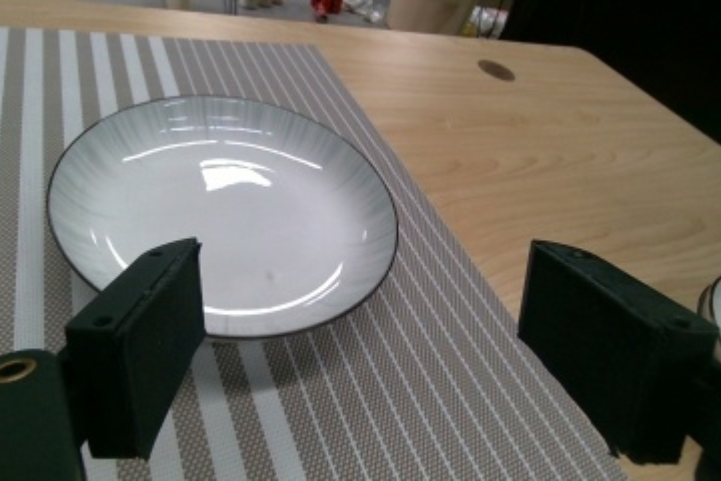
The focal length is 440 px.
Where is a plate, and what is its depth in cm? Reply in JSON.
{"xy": [217, 169], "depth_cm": 27.6}
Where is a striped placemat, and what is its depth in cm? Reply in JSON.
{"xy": [407, 393], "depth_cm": 21.2}
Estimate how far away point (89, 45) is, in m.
0.346
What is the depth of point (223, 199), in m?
0.265
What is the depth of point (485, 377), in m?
0.229
